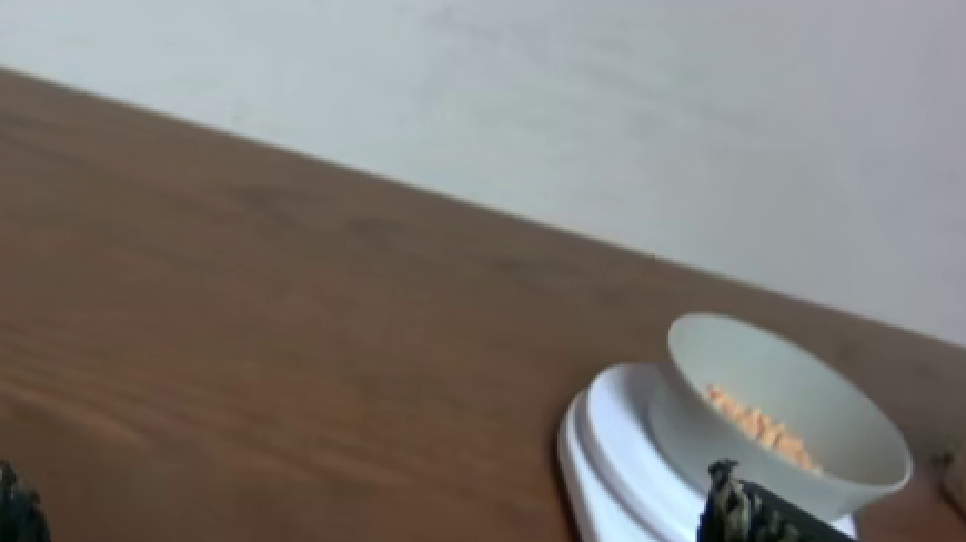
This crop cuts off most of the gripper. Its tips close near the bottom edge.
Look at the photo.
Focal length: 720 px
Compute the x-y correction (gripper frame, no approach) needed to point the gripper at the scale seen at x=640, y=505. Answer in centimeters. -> It's 11.8 centimeters right and 16.5 centimeters down in the gripper's frame.
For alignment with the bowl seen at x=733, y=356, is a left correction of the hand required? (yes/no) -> No.
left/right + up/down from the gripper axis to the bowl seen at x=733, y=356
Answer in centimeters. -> The in-plane displacement from the gripper axis to the bowl seen at x=733, y=356 amounts to 19.5 centimeters right and 14.6 centimeters down.
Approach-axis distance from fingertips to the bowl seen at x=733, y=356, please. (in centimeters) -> Approx. 26.2 centimeters.
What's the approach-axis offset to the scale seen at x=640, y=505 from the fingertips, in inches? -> Around 6.7 inches to go.
